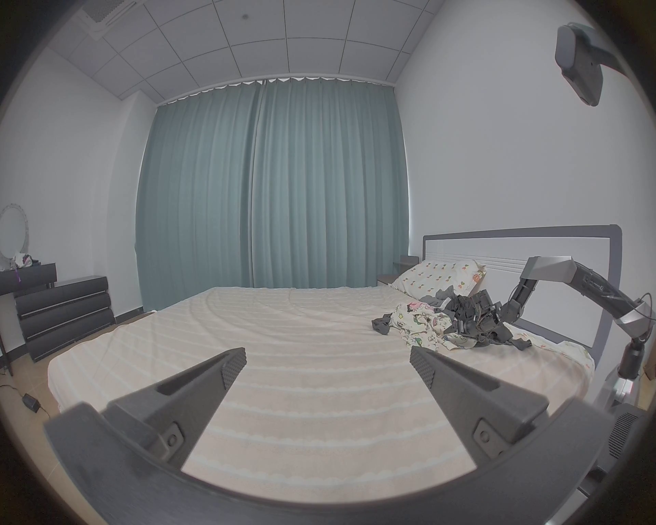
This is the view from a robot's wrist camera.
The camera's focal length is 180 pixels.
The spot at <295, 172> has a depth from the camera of 168 centimeters.
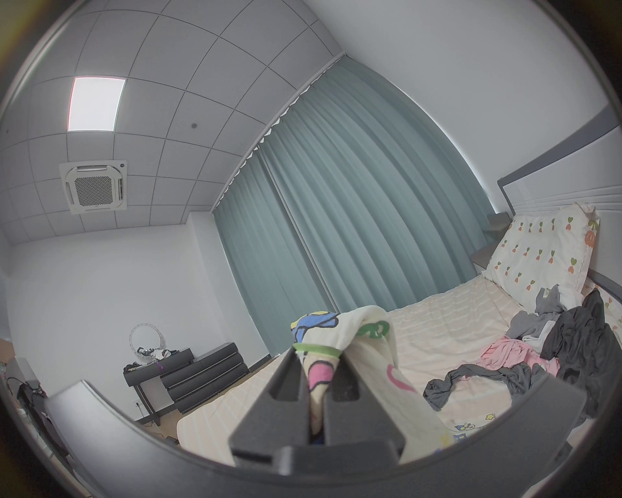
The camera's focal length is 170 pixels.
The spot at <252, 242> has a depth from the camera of 238 centimeters.
